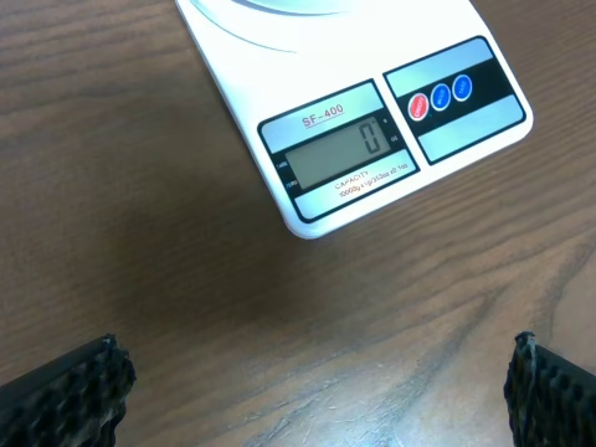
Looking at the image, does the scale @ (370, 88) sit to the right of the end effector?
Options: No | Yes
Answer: Yes
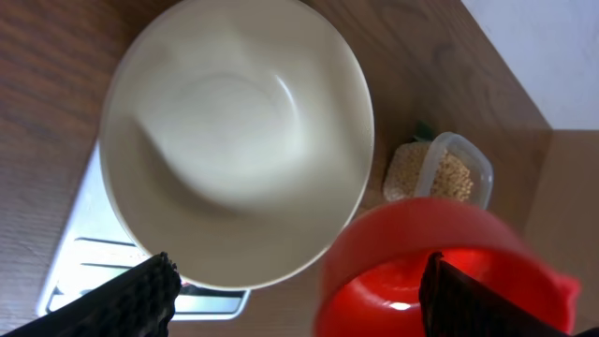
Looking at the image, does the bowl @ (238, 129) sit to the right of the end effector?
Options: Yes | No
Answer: No
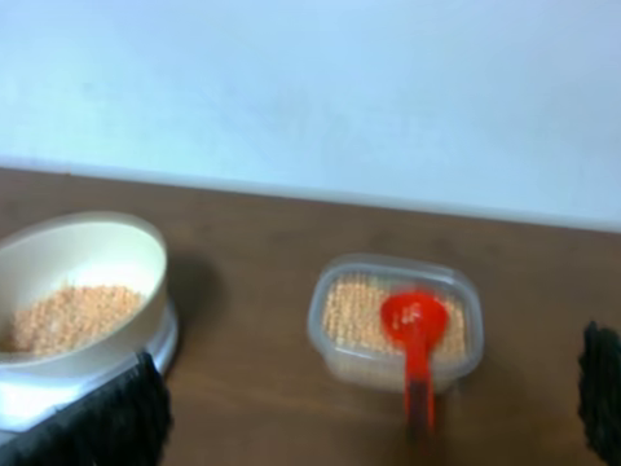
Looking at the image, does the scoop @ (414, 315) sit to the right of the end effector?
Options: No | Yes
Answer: Yes
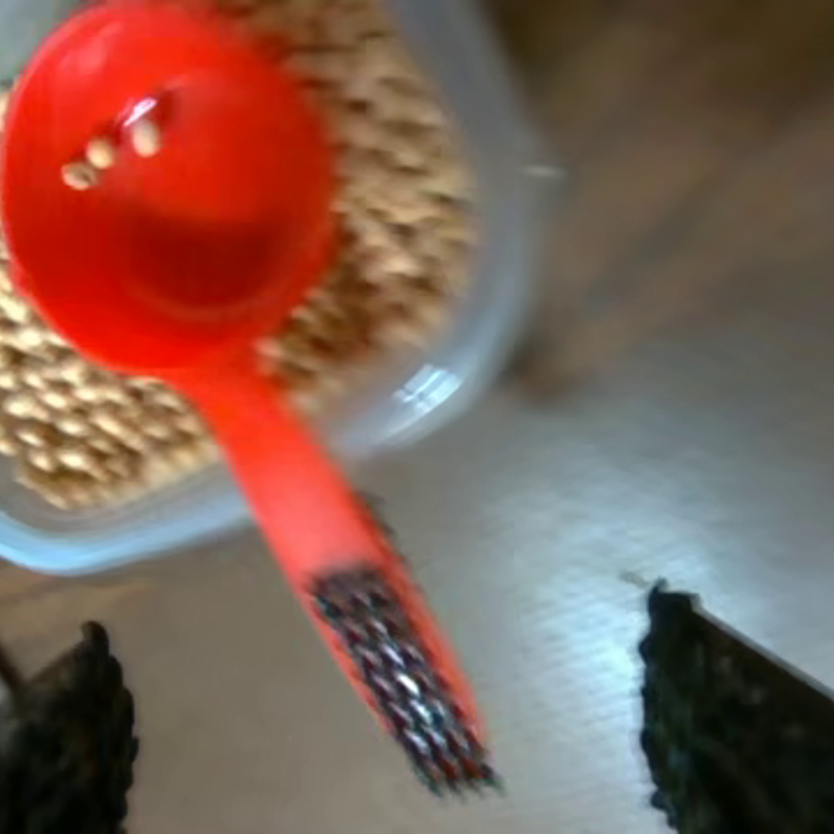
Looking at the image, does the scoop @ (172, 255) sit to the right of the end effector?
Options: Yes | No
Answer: No
